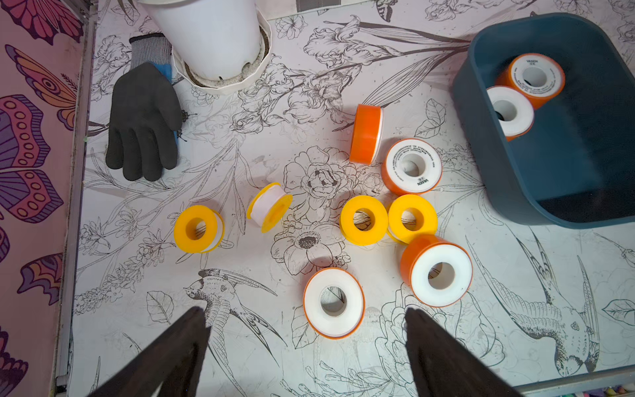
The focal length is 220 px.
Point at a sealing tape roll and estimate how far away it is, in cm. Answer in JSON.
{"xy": [336, 323], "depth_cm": 25.5}
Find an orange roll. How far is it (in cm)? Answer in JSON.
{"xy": [369, 116], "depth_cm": 27.1}
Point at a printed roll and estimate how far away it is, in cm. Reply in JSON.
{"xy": [411, 168], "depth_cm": 31.1}
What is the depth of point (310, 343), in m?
0.272
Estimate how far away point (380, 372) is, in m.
0.259
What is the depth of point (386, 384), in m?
0.256
